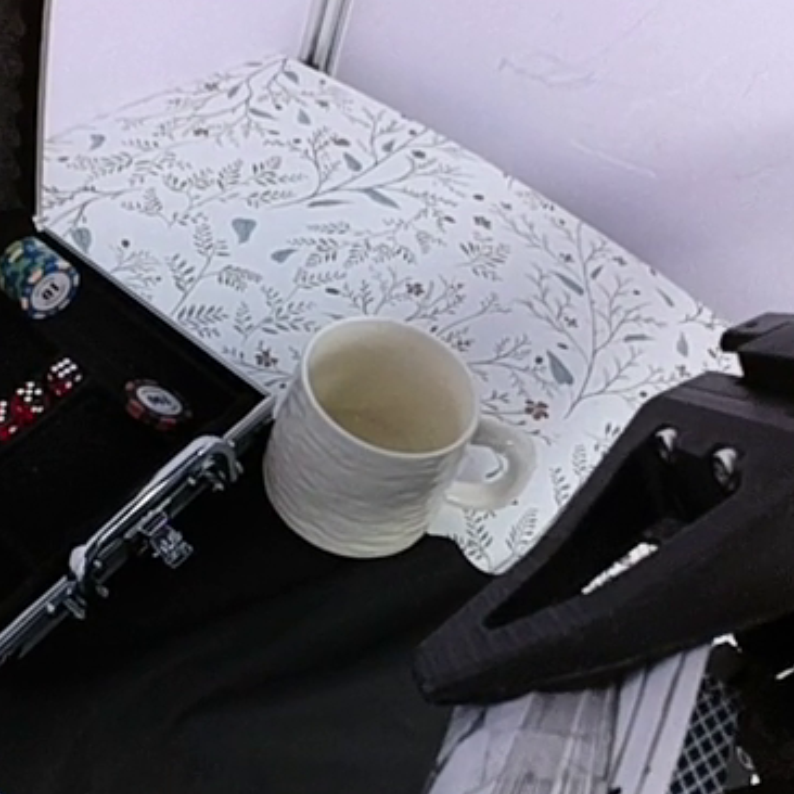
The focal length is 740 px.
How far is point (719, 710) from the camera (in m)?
0.13
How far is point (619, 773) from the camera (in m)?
0.09
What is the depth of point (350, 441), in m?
0.32
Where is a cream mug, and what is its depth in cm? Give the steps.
Position in the image: (421, 421)
Edges: (288, 526), (467, 371)
Apparent size = √((467 − 288)² + (526 − 371)²) = 237 px
True size ≈ 11.9 cm
Depth = focal length × true size ÷ apparent size = 740 × 11.9 ÷ 237 = 37.2 cm
